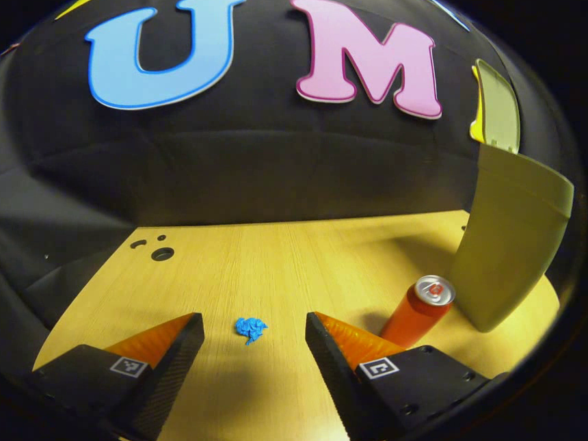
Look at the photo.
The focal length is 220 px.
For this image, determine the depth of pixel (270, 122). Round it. I'd say 36 cm.
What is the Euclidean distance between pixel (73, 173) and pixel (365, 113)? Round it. 66 cm or so.
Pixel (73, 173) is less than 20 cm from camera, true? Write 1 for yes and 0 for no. 0
